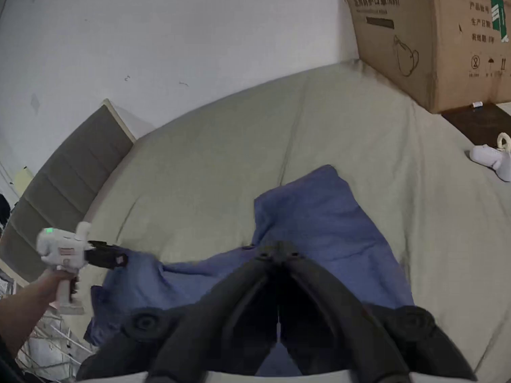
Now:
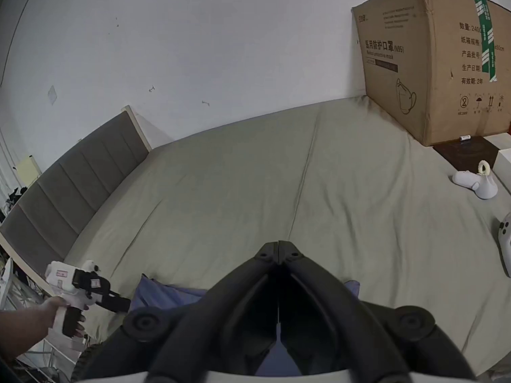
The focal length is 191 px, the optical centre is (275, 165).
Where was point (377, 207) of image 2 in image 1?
[380, 192]
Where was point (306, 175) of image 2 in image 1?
[292, 154]
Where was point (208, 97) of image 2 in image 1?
[186, 76]
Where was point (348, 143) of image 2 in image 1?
[340, 112]
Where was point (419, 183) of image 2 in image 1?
[430, 160]
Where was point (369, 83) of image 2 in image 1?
[362, 45]
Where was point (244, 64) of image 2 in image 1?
[220, 37]
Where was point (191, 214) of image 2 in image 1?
[167, 210]
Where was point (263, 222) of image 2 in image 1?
[241, 217]
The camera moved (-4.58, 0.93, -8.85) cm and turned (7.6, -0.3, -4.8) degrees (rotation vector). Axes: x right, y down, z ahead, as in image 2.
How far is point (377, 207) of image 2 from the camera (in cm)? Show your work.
In image 1: (380, 192)
Lens distortion: too large to triangulate
Depth by eye ~ 37.0 cm
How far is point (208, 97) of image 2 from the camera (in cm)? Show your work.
In image 1: (186, 76)
Lens distortion: too large to triangulate
Depth by eye ~ 104.6 cm
